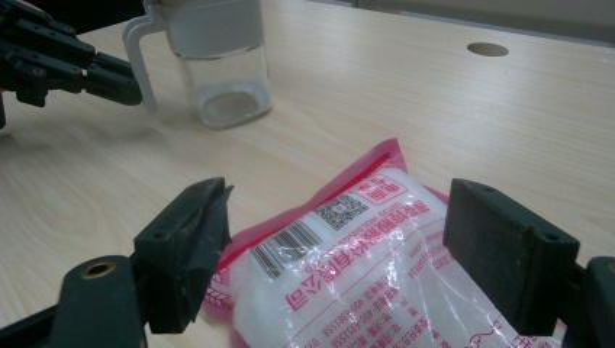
depth to the spot at pixel x=457, y=173 - 23.5 centimeters.
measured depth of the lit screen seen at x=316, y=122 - Not in frame.
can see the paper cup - No.
pink-and-white packet (x, y) - x=348, y=267
